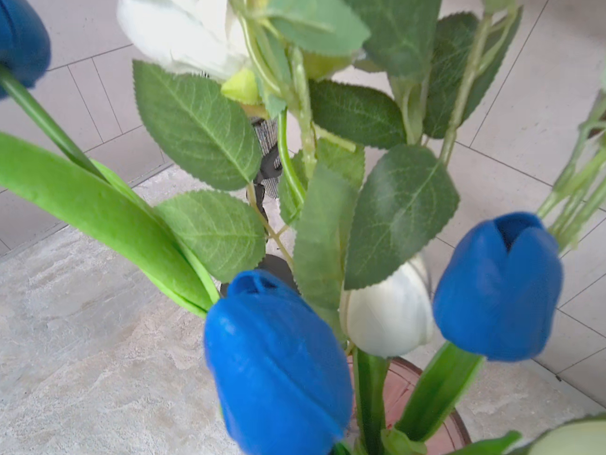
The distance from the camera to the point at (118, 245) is 4.2 inches.
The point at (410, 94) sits 5.0 inches from the camera.
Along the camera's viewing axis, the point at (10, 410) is 13.1 inches out.
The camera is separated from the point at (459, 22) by 5.0 inches.
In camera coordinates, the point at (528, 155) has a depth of 12.3 inches.
